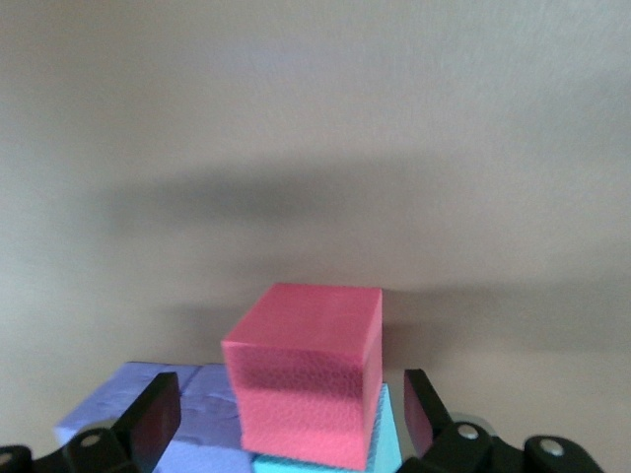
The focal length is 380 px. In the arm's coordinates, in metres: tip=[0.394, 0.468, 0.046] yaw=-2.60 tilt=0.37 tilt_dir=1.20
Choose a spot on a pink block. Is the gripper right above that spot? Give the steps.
Pink block: at (303, 354)
Going straight down, the gripper lands at: (292, 376)
Gap right in the image ≈ 0.008 m
Gap up in the image ≈ 0.020 m
Image right, in the arm's axes = (cos(yaw), sin(yaw)) = (cos(-2.60), sin(-2.60)) = (-0.857, -0.516)
Image up, in the arm's axes = (-sin(yaw), cos(yaw)) = (0.516, -0.857)
Move = gap right · image right + gap up · image up = 0.008 · (-0.857, -0.516) + 0.020 · (0.516, -0.857) = (0.003, -0.021) m
Target = tip + move = (0.394, 0.468) + (0.003, -0.021) = (0.397, 0.447) m
Length of the move = √(0.003² + (-0.021)²) = 0.021 m
Lined up (within 0.02 m)? 0.021 ≥ 0.02, so no
